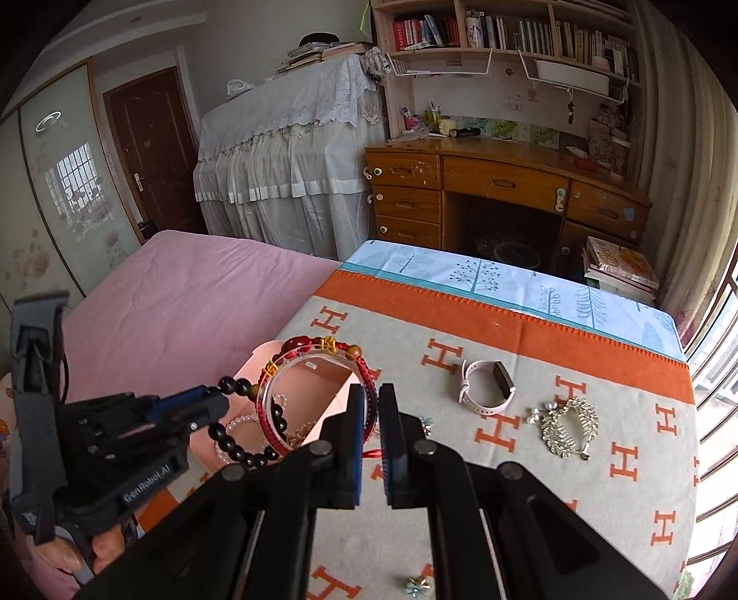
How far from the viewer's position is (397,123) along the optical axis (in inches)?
46.06

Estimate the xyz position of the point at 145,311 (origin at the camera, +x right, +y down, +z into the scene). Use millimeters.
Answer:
(-795, -22, 770)

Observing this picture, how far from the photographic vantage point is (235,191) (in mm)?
1466

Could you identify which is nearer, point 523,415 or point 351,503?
point 351,503

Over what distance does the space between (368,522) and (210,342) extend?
56.9cm

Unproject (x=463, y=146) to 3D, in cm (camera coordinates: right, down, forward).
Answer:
(38.2, -70.4, 95.8)

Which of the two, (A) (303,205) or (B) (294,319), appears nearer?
(B) (294,319)

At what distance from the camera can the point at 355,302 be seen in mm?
433

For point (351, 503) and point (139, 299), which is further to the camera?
point (139, 299)

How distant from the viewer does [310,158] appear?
1.12 metres

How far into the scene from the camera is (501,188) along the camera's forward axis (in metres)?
0.88

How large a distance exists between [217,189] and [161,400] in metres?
2.00

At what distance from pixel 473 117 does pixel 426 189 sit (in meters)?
0.60

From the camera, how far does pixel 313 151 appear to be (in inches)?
43.15

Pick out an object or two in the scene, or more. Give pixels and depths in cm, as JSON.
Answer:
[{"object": "wooden desk", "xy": [503, 185], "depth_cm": 86.7}, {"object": "silver leaf hair comb", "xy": [568, 425], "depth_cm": 23.9}, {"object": "pink smartwatch", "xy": [487, 390], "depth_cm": 29.5}]

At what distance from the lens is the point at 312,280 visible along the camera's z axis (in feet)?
2.33

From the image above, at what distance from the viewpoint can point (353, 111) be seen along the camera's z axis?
40.44 inches

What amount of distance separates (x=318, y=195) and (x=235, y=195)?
2.099ft
